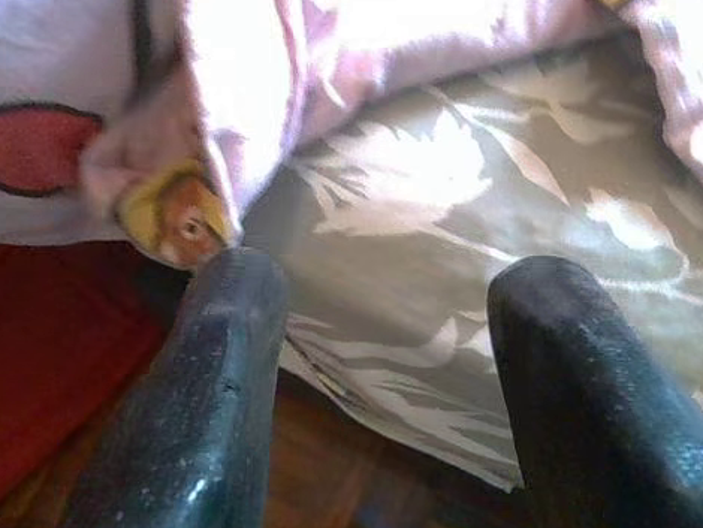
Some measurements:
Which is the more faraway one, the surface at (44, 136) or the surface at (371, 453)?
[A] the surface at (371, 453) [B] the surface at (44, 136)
[A]
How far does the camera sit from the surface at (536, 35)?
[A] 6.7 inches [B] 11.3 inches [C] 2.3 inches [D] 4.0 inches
[B]
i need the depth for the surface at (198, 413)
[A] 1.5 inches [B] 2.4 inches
[B]
